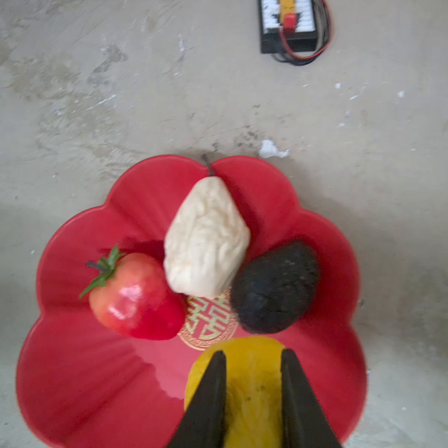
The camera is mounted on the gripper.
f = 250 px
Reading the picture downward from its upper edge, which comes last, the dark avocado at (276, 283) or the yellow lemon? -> The yellow lemon
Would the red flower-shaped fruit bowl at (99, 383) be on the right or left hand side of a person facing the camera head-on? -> Right
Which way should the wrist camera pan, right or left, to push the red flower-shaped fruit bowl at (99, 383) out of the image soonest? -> Right
